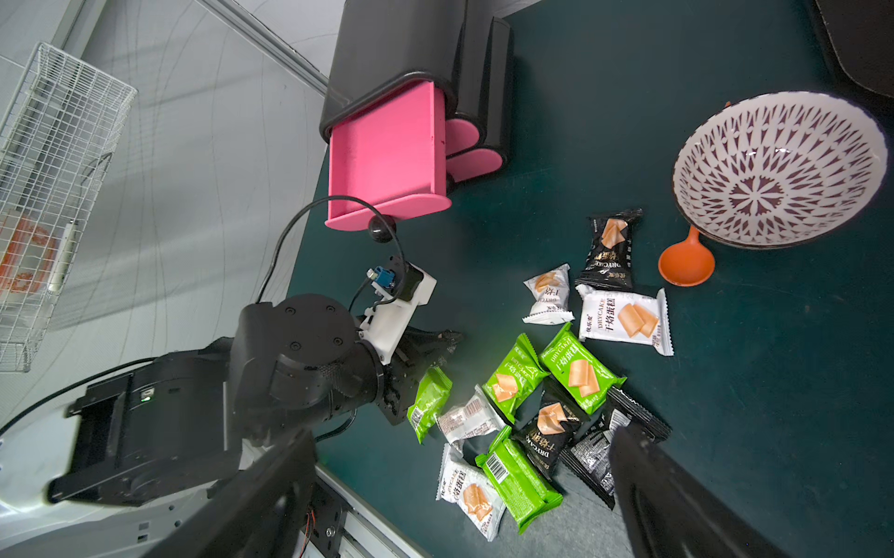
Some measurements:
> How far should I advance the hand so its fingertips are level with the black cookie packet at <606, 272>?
roughly 226 mm
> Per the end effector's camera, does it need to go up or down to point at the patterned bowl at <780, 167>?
up
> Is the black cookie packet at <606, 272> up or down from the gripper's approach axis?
down
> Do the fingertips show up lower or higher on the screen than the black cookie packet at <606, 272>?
lower
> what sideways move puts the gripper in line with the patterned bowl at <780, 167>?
right: 264 mm
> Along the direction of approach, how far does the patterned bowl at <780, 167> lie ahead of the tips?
roughly 203 mm
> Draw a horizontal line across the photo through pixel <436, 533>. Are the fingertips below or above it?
above
